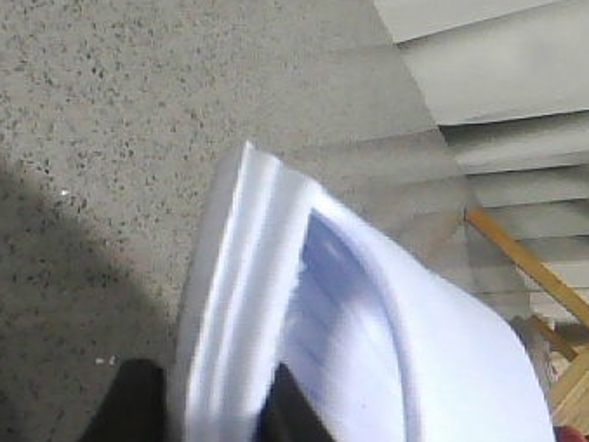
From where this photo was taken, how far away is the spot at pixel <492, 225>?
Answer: 38.0 in, roughly.
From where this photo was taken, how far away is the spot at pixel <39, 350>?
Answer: 10.7 in, roughly.
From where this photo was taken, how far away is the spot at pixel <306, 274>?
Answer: 5.8 in, roughly.
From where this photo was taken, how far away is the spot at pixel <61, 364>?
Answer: 11.0 in, roughly.
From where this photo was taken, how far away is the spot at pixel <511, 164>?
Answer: 40.6 in, roughly.
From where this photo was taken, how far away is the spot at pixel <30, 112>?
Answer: 10.9 in, roughly.
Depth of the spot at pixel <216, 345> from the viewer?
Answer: Depth: 3.8 in.
